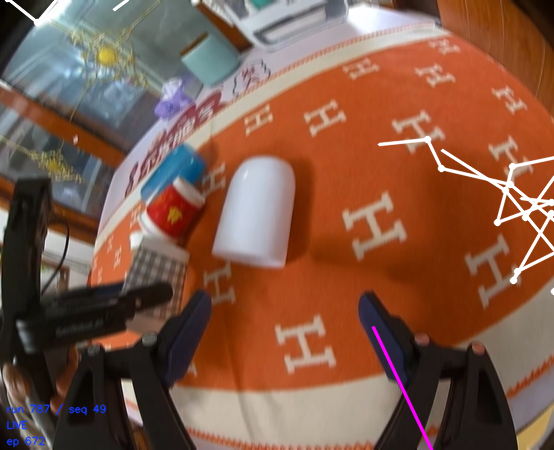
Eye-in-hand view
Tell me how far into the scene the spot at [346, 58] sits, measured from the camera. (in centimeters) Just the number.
26.7
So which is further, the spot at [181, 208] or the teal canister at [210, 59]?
teal canister at [210, 59]
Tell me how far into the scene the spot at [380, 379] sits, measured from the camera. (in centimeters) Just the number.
12.4
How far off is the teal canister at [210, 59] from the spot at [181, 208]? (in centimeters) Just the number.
40.9
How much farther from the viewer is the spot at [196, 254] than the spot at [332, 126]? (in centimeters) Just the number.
4.1
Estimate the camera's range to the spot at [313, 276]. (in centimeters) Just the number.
18.4
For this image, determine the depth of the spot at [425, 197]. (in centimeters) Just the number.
15.5
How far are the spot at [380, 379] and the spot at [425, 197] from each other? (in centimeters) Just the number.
15.5
